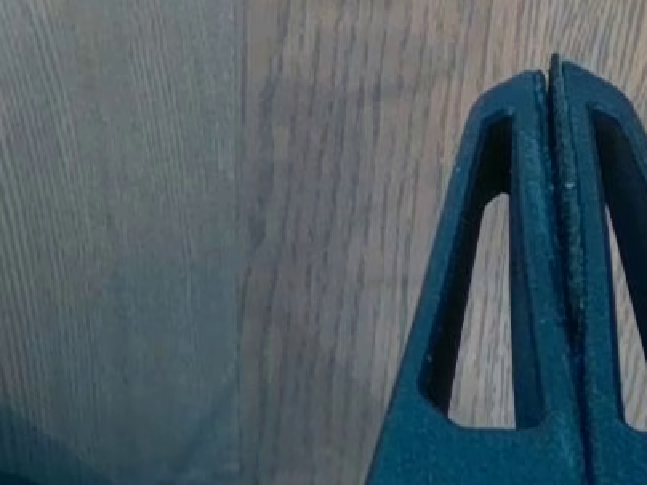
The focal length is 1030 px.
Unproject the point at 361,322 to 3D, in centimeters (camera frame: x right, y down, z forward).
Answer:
(1.9, 3.8, 51.2)

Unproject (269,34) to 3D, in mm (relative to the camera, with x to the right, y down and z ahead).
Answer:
(-23, -92, 453)

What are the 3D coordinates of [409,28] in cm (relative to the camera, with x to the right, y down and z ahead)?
(3.7, -9.3, 43.9)

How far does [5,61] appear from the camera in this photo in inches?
18.99

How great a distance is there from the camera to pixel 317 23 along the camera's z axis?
446mm

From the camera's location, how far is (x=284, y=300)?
0.51 metres

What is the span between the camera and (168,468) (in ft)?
1.87

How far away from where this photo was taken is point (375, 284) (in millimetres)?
501

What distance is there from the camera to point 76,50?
1.553 feet

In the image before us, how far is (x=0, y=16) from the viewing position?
0.47 m

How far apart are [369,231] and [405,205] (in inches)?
0.87

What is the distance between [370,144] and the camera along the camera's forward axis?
18.39 inches

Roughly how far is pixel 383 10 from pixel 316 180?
8.7 centimetres

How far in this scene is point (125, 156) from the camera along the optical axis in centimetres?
49.3
